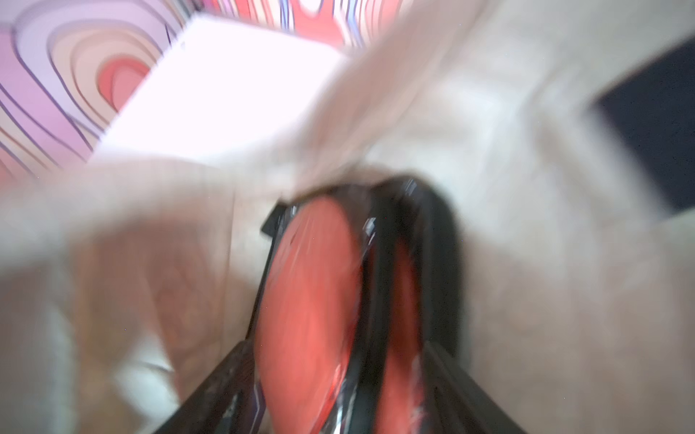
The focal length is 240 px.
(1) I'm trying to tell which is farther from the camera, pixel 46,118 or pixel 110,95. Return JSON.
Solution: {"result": "pixel 110,95"}
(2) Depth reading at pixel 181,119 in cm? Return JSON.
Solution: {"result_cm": 37.2}
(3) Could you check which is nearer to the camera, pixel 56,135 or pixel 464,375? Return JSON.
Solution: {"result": "pixel 464,375"}
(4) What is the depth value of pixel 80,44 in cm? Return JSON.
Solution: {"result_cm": 37.0}
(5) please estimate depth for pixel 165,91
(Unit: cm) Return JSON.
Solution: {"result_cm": 39.6}
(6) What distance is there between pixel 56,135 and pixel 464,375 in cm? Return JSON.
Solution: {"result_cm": 59.1}
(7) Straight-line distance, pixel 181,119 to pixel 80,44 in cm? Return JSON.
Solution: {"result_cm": 18.7}
